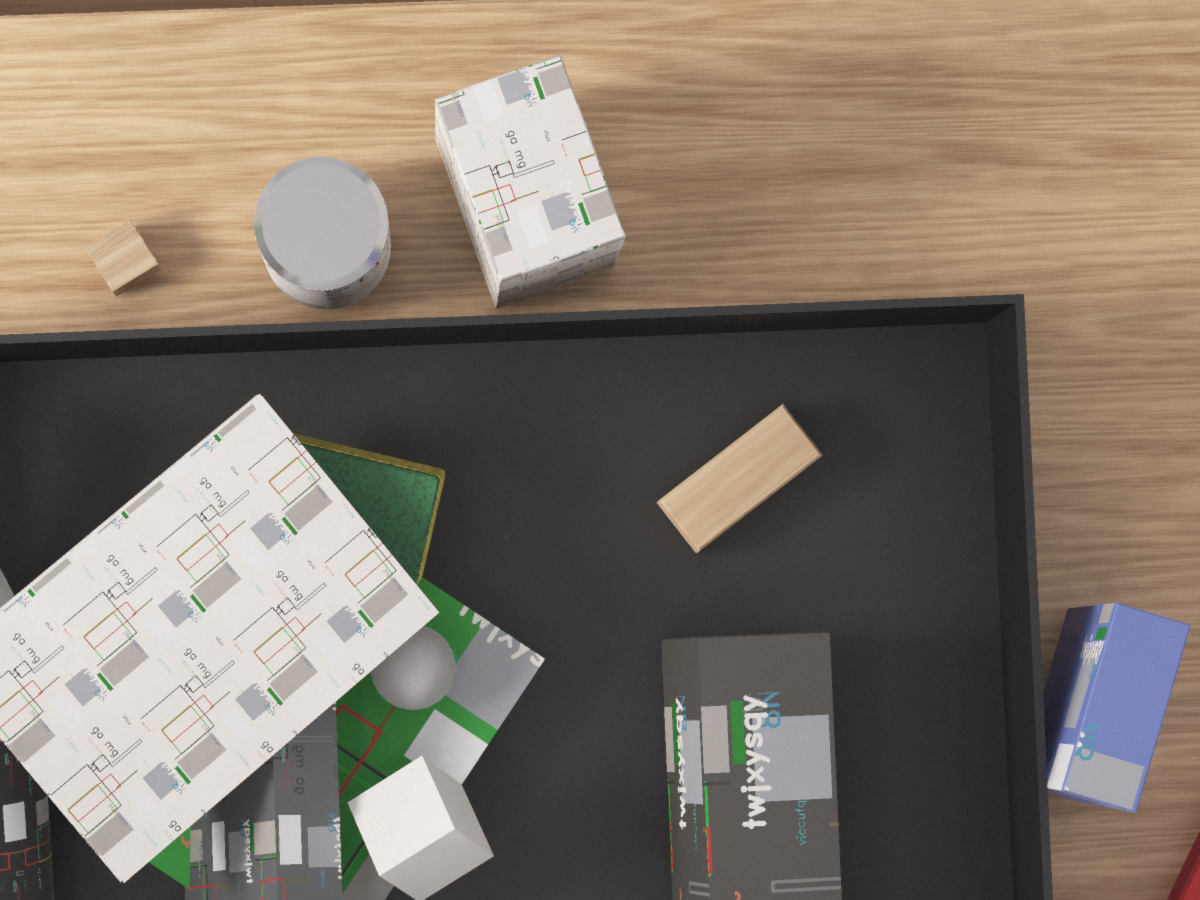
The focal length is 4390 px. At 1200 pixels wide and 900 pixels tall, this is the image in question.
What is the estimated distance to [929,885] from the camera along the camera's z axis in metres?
2.273

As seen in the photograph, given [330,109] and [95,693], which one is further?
[330,109]

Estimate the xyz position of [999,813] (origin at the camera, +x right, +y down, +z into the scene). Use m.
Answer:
(0.207, 0.188, 2.276)

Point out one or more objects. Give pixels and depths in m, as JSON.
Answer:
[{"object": "box", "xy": [528, 181], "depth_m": 2.124}]

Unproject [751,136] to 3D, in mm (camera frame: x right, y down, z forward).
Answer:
(79, -164, 2293)

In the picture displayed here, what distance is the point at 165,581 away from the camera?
7.044 feet

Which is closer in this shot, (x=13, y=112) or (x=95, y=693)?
(x=95, y=693)

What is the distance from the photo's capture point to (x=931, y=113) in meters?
2.297

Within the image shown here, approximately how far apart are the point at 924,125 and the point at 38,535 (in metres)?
0.508

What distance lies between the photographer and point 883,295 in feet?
7.518

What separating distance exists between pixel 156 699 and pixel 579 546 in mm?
255

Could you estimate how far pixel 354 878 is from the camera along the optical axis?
222.8 cm

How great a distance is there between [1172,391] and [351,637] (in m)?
0.457

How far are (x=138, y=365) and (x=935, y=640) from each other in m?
0.437

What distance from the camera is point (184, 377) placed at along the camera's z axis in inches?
89.48

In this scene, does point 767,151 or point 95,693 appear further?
point 767,151

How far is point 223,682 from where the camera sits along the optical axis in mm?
2151

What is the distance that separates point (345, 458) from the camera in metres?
2.201
